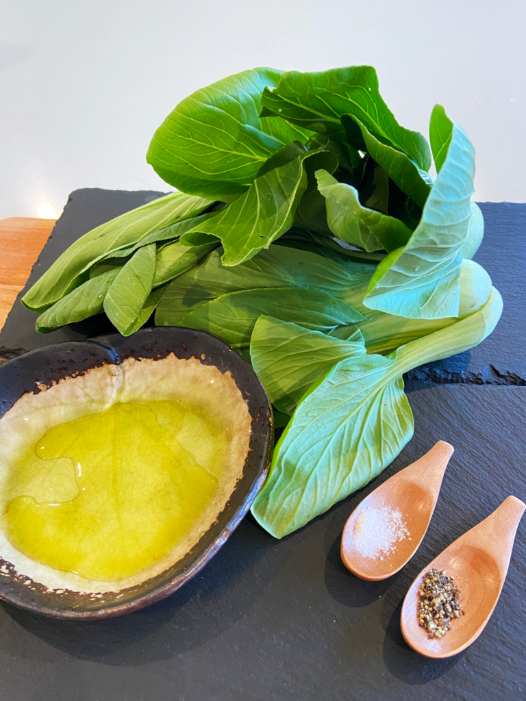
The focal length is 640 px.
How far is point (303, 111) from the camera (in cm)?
29.2
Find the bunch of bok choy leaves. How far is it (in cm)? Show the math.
Position in the image: (299, 262)
Edge pixels: (187, 97), (411, 434)
Apparent size = √((411 - 187)² + (434 - 97)²) = 405 px
Real size ≈ 20.4 cm
Distance from the camera = focal length · real size / apparent size = 640 · 20.4 / 405 = 32.2 cm
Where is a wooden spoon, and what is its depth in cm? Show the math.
Position in the image: (404, 502)
Edge pixels: (356, 575), (447, 443)
Apparent size = √((447 - 356)² + (575 - 443)²) = 160 px
Real size ≈ 8.2 cm
Distance from the camera = focal length · real size / apparent size = 640 · 8.2 / 160 = 32.8 cm
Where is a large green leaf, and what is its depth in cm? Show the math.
Position in the image: (353, 426)
Edge pixels: (258, 520), (494, 289)
Apparent size = √((494 - 258)² + (520 - 289)²) = 330 px
Real size ≈ 16.6 cm
Distance from the camera = focal length · real size / apparent size = 640 · 16.6 / 330 = 32.2 cm
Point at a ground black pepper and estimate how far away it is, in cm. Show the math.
Position in the image: (437, 603)
Edge pixels: (436, 637), (439, 570)
Apparent size = √((439 - 436)² + (637 - 570)²) = 67 px
Real size ≈ 3.1 cm
Distance from the camera = focal length · real size / apparent size = 640 · 3.1 / 67 = 29.6 cm
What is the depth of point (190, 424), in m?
0.343
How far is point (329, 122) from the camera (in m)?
0.300
